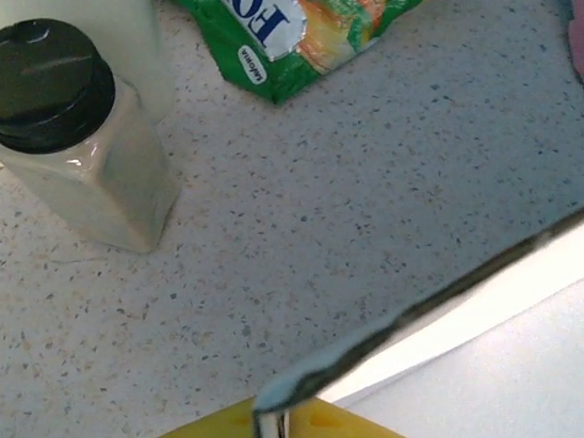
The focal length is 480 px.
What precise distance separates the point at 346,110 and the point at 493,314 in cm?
13.1

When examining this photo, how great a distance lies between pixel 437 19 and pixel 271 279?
0.624 ft

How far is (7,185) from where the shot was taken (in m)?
0.25

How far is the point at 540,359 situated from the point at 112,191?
0.637 ft

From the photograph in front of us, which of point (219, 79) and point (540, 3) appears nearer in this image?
point (219, 79)

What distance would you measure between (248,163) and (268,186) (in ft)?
0.06

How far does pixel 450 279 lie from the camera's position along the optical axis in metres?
0.23

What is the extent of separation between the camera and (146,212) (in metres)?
0.21

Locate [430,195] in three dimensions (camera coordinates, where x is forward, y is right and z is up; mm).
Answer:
(249, 71, 12)

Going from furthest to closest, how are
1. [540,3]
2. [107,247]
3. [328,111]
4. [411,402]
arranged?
1. [540,3]
2. [328,111]
3. [107,247]
4. [411,402]

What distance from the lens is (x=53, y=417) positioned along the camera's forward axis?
7.96 inches

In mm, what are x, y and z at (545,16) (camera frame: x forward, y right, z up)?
(297, 152, 121)

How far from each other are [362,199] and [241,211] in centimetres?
6.2

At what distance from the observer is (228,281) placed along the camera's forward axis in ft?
0.75

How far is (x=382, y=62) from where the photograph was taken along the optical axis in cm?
28.3

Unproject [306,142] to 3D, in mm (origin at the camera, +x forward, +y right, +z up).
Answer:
(260, 8, 41)

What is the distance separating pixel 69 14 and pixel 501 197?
8.40 inches

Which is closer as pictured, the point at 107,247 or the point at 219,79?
the point at 107,247

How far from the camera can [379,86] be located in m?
0.28

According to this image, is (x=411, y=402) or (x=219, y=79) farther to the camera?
(x=219, y=79)

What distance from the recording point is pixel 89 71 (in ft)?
0.48

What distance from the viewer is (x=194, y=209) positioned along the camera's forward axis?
0.24 metres

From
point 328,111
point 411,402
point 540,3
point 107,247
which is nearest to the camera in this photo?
point 411,402
